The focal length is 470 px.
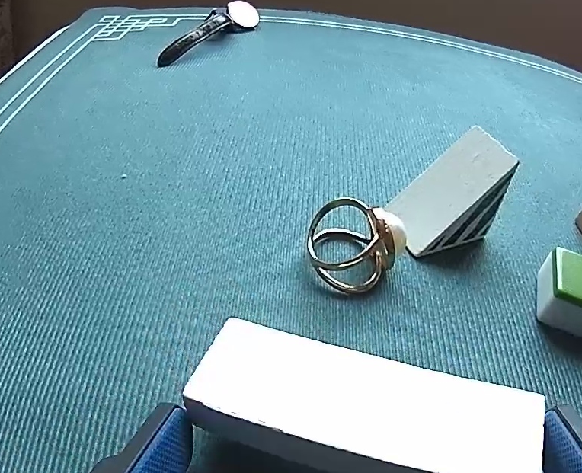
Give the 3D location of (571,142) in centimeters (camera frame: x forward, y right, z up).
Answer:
(29.2, 20.0, 7.3)

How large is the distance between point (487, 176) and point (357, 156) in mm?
78

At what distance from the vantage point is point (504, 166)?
0.17 metres

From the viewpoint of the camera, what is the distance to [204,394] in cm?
11.0

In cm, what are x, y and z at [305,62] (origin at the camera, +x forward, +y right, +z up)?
(33.0, 0.7, 12.8)

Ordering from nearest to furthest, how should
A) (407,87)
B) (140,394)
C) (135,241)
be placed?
(140,394) → (135,241) → (407,87)

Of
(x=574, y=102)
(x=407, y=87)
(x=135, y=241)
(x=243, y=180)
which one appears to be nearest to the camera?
(x=135, y=241)

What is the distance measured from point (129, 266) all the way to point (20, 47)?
655 mm

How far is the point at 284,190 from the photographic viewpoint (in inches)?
8.35

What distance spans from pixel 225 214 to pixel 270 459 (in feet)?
0.35

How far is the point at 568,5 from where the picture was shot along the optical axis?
1.753ft

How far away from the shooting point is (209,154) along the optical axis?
9.06 inches

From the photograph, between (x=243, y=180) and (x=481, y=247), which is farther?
(x=243, y=180)

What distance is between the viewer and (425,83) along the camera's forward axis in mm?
328

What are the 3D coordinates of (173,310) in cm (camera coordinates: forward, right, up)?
(15.8, -4.1, -2.5)

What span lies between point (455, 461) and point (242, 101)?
0.23m

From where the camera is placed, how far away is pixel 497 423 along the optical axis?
98 mm

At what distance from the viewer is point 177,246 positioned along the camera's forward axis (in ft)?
0.59

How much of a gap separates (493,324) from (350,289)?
0.186 feet

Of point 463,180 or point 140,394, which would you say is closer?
point 140,394

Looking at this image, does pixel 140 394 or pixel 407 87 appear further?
pixel 407 87

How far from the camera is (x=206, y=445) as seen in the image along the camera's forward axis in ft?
0.40

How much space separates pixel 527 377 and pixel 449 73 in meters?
0.28
